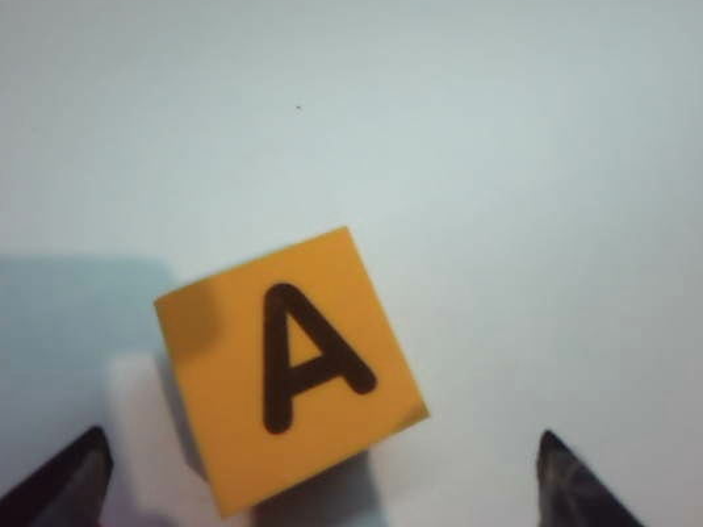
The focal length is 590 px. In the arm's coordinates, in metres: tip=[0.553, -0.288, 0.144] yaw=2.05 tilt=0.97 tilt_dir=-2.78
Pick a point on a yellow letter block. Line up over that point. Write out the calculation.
Yellow letter block: pixel (291, 368)
Spot straight below the gripper: (302, 465)
Offset right in the picture ≈ -0.005 m
Offset up in the picture ≈ 0.019 m
Picture right, in the arm's axes = (cos(yaw), sin(yaw)) = (cos(2.05), sin(2.05)) = (-0.461, 0.887)
Picture up, in the arm's axes = (-sin(yaw), cos(yaw)) = (-0.887, -0.461)
Move = offset right × picture right + offset up × picture up = -0.005 × (-0.461, 0.887) + 0.019 × (-0.887, -0.461) = (-0.015, -0.013) m
New position = tip + move = (0.553, -0.288) + (-0.015, -0.013) = (0.538, -0.301) m
Distance to move = √((-0.015)² + (-0.013)²) = 0.01985 m
Lined up before the move (within 0.02 m)? 0.01985 < 0.02, so yes
